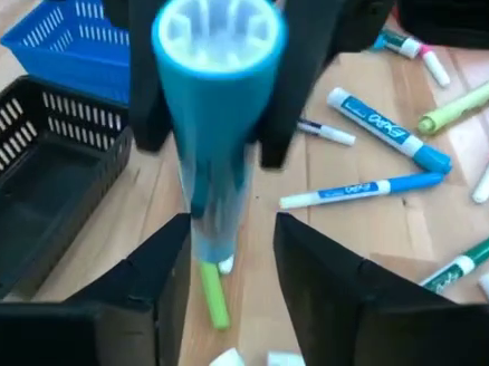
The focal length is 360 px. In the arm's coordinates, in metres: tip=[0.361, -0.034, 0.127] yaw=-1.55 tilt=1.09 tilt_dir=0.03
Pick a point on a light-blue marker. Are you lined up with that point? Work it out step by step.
Light-blue marker: pixel (419, 181)
Spot straight below the gripper: (226, 352)
Gap right in the image ≈ 0.159 m
Gap up in the image ≈ 0.125 m
Image right, in the arm's axes = (cos(yaw), sin(yaw)) = (cos(-1.55), sin(-1.55)) = (0.021, -1.000)
Image up, in the arm's axes = (-sin(yaw), cos(yaw)) = (1.000, 0.021)
Move = gap right × image right + gap up × image up = 0.159 × (0.021, -1.000) + 0.125 × (1.000, 0.021) = (0.128, -0.156) m
Goal = tip + move = (0.361, -0.034) + (0.128, -0.156) = (0.489, -0.190) m
Length of the move = √(0.128² + (-0.156)²) = 0.202 m
Lined up (within 0.02 m)? 0.202 ≥ 0.02, so no
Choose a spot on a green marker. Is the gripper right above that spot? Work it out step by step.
Green marker: pixel (473, 258)
Spot straight below the gripper: (226, 352)
Gap right in the image ≈ 0.172 m
Gap up in the image ≈ 0.060 m
Image right, in the arm's axes = (cos(yaw), sin(yaw)) = (cos(-1.55), sin(-1.55)) = (0.021, -1.000)
Image up, in the arm's axes = (-sin(yaw), cos(yaw)) = (1.000, 0.021)
Move = gap right × image right + gap up × image up = 0.172 × (0.021, -1.000) + 0.060 × (1.000, 0.021) = (0.064, -0.171) m
Goal = tip + move = (0.361, -0.034) + (0.064, -0.171) = (0.425, -0.205) m
Length of the move = √(0.064² + (-0.171)²) = 0.183 m
Lined up (within 0.02 m)? 0.183 ≥ 0.02, so no
